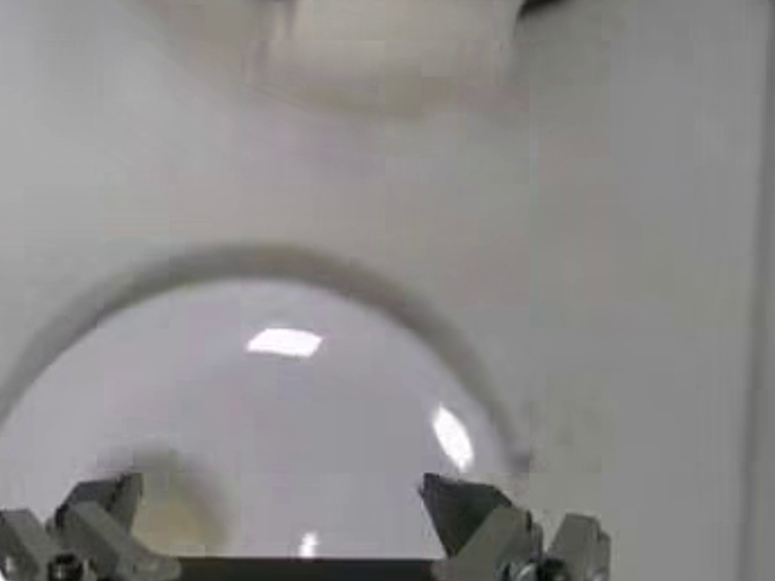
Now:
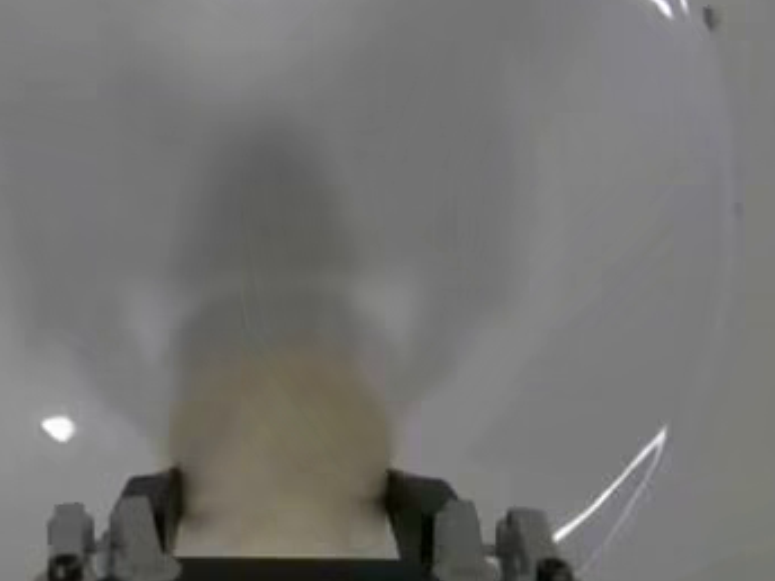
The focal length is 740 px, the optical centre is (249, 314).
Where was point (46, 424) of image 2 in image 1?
out of view
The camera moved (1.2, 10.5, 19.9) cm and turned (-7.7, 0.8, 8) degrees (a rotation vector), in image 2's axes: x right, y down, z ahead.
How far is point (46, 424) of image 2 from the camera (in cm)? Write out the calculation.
Match in image 1: out of view, so can't triangulate
Depth by eye ~ 23.6 cm
